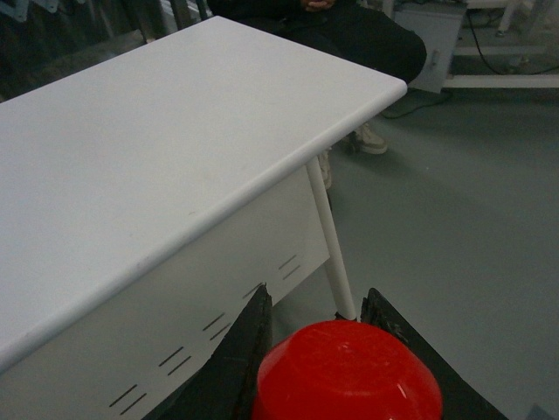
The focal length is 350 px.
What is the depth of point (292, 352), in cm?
6.7
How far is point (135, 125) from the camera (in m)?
0.513
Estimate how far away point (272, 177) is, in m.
0.404
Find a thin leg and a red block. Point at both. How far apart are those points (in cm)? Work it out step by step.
Thin leg: pixel (331, 245), depth ≈ 81.5 cm
Red block: pixel (345, 373), depth ≈ 6.1 cm
Difference in the image plane ≈ 10.5 cm
Depth difference = 81.5 - 6.1 = 75.4 cm
Straight-line distance = √(difference in the image plane² + depth difference²) = √(10.5² + 75.4²) = 76.1 cm
